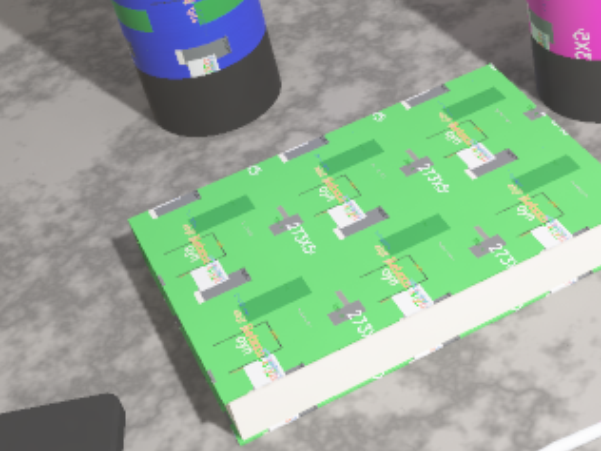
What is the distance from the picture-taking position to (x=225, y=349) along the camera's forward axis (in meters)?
0.531

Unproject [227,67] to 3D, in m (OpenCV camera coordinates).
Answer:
(-0.039, -0.085, 0.672)

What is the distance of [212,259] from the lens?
0.575m

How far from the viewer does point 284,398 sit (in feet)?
1.714

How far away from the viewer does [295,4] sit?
78.3 centimetres

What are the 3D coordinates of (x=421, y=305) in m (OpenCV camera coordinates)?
(0.051, 0.034, 0.524)

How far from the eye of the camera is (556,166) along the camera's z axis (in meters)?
0.572

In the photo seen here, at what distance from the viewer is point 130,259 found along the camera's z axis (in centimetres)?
63.2

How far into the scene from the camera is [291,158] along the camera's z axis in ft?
2.032

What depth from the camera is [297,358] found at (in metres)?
0.517

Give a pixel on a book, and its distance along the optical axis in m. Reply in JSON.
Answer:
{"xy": [379, 246], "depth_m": 0.557}
